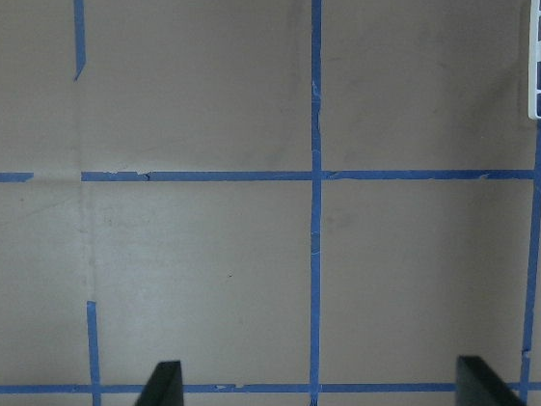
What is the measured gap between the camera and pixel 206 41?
465mm

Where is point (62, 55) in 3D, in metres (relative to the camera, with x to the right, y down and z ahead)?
(-0.215, -0.152, 0.470)

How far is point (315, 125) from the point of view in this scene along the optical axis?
47.1 centimetres

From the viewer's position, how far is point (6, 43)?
469 millimetres

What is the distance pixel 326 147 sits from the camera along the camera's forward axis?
0.473 m

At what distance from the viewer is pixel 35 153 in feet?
1.578

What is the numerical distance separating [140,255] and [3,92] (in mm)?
221

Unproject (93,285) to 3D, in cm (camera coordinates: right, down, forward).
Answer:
(-19.4, 9.1, 49.5)

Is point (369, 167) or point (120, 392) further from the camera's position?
point (120, 392)

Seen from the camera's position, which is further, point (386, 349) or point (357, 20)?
point (386, 349)

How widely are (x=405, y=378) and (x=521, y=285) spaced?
0.538ft

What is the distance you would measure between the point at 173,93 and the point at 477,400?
1.369ft

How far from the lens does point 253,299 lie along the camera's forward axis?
1.618 ft

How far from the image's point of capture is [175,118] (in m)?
0.474

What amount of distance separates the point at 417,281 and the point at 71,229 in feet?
1.243

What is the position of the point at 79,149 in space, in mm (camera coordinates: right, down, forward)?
(-201, -56, 480)

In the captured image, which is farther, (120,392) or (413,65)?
(120,392)

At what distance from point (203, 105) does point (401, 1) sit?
0.751 feet

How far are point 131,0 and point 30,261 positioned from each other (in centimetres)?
29.8

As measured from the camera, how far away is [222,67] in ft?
1.533

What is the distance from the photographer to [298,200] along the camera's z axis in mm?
480
